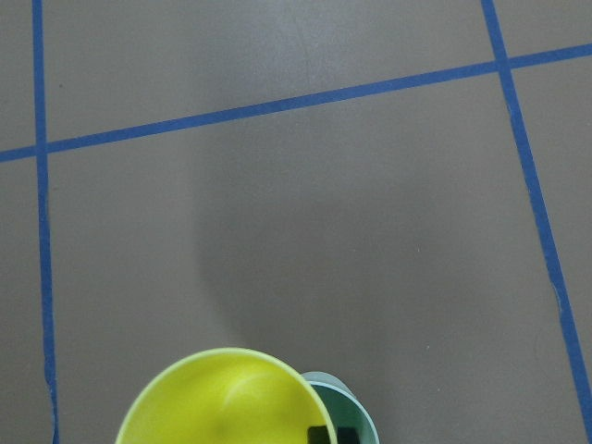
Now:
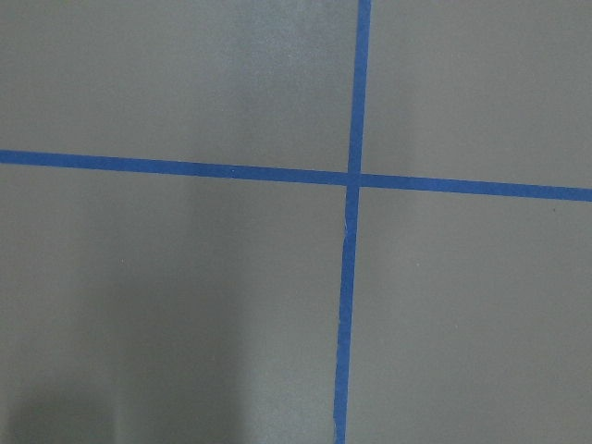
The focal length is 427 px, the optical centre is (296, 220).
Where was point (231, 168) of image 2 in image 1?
[396, 81]
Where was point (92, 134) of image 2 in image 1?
[268, 82]
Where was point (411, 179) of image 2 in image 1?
[566, 50]
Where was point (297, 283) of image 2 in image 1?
[485, 167]
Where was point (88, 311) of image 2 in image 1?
[299, 233]
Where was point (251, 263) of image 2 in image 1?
[436, 158]
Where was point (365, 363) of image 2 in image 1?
[574, 228]
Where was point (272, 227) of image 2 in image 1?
[447, 122]
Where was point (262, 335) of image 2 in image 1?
[465, 221]
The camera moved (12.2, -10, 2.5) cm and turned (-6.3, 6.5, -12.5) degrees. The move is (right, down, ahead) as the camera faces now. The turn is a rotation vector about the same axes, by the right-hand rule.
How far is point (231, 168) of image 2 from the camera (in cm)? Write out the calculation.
Match in image 1: (396, 81)
Lens distortion: small
Without the rotation = (396, 81) rotated by (6.3, -6.5, 12.5) degrees = (382, 52)
Disparity in x = 382 - 231 = 151 px
Pixels from centre = 382 - 296 = 86 px
Depth = (focal length * move right - pixels from centre * move ahead) / disparity = (427 * 12.2 - 86 * 2.5) / 151 = (5209.4 - 215) / 151 = 4994.4 / 151 = 33.1 cm
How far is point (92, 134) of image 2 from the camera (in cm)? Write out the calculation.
Match in image 1: (268, 82)
Lens distortion: small
Without the rotation = (268, 82) rotated by (6.3, -6.5, 12.5) degrees = (255, 18)
Disparity in x = 255 - 92 = 163 px
Pixels from centre = 255 - 296 = -41 px
Depth = (focal length * move right - pixels from centre * move ahead) / disparity = (427 * 12.2 - (-41) * 2.5) / 163 = (5209.4 - (-102.5)) / 163 = 5311.9 / 163 = 32.6 cm
